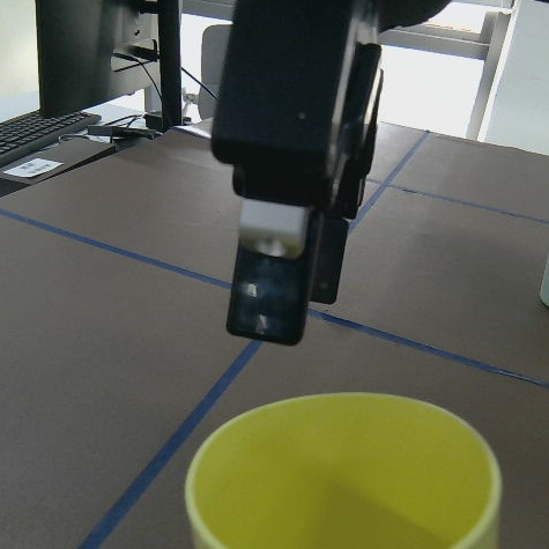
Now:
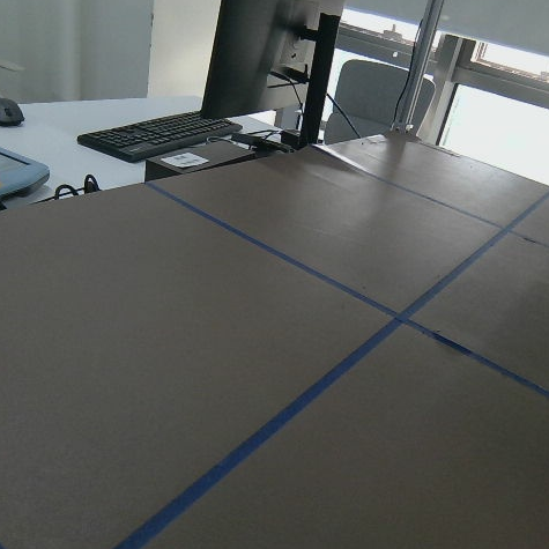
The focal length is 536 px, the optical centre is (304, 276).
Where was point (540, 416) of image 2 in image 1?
[436, 379]
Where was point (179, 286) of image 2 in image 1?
[33, 322]
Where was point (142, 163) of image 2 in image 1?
out of view
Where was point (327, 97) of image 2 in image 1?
[183, 72]
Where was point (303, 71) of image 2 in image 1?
[152, 47]
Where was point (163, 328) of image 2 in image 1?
[16, 379]
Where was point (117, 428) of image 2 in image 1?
out of view
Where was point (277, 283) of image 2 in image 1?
[149, 294]
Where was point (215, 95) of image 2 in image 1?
[54, 89]
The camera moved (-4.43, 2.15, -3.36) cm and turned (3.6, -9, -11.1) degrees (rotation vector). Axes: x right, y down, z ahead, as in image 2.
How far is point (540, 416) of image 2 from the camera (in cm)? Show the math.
Same point in image 1: (436, 379)
Lens distortion: small
With the camera's turn undone = (436, 379) rotated by (-3.6, 9, 11.1) degrees = (504, 454)
Parallax in y = 454 - 416 = 38 px
Pixels from centre = 454 - 276 = 178 px
Depth = (focal length · move down - pixels from centre · move ahead) / parallax = (536 · 2.15 - 178 · (-3.36)) / 38 = (1152.4 - (-598.08)) / 38 = 1750.48 / 38 = 46.1 cm
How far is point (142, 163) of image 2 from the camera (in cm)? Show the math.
Same point in image 1: out of view, so can't triangulate
Depth by eye ≈ 102.1 cm
